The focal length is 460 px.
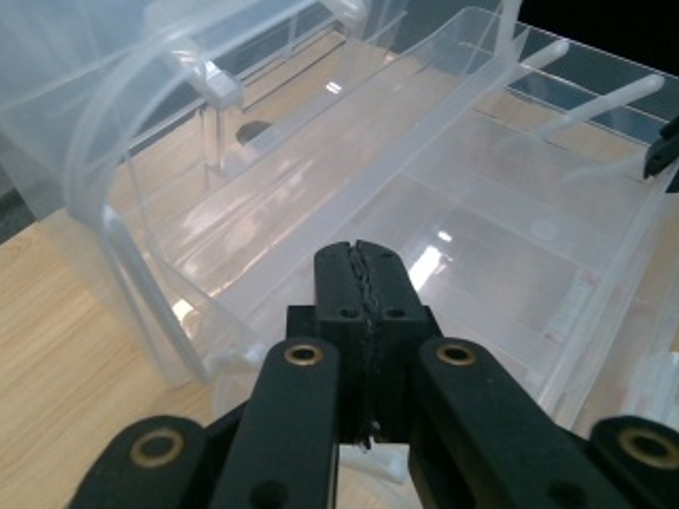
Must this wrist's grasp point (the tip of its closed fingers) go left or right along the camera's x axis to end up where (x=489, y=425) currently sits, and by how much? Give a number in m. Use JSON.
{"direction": "right", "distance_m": 0.017}

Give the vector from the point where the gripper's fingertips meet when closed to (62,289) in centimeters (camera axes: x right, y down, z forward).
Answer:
(-24.1, 2.3, 26.7)

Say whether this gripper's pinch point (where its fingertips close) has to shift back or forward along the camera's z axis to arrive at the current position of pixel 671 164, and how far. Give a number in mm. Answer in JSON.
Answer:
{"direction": "forward", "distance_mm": 140}

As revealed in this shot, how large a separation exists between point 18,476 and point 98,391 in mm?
71

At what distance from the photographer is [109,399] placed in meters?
0.329

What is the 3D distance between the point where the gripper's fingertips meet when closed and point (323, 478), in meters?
0.066

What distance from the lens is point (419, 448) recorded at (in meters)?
0.077

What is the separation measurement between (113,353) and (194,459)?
0.342 metres

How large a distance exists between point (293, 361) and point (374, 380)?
0.062 ft

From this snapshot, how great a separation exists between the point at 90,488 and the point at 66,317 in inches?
14.82

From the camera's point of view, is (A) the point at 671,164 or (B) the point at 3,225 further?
(B) the point at 3,225

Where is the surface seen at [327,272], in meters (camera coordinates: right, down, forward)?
(-0.003, 0.004, 0.103)

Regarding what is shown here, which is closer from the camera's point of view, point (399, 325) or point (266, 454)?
point (266, 454)

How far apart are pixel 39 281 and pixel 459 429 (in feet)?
1.406

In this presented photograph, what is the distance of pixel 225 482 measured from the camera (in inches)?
1.94

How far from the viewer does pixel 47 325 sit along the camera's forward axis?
0.360 m

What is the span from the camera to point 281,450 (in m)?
0.054

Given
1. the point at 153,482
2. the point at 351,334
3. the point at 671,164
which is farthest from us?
the point at 671,164

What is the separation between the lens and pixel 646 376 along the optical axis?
0.865 feet

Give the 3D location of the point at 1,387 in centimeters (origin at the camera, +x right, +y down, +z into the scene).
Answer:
(-25.6, 10.1, 32.8)

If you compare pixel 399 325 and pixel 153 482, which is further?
pixel 399 325

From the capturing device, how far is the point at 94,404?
32.7 centimetres

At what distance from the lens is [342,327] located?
8.2 centimetres

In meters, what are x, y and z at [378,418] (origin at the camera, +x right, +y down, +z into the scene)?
(0.007, 0.030, 0.084)

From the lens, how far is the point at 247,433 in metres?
0.056

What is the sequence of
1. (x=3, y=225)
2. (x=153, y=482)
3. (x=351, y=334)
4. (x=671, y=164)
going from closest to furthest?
(x=153, y=482), (x=351, y=334), (x=671, y=164), (x=3, y=225)

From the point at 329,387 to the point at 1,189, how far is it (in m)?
1.510
